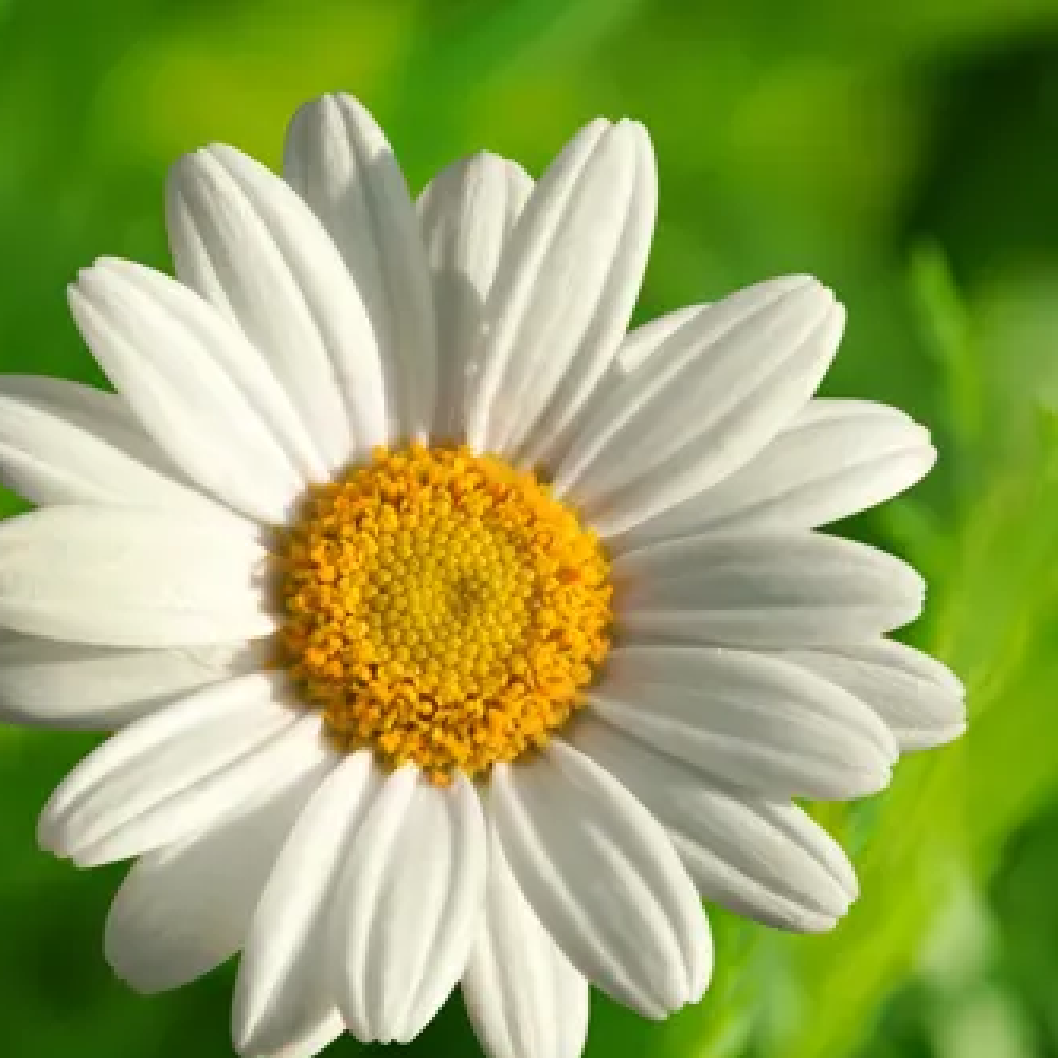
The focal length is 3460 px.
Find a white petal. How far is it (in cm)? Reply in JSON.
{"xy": [370, 243], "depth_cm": 15.6}
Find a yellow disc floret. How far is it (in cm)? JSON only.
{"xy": [443, 608], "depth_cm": 15.7}
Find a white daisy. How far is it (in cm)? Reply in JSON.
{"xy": [446, 592], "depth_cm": 15.7}
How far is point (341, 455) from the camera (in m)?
0.159
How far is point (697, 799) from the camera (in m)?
0.151
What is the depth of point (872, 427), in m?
0.153
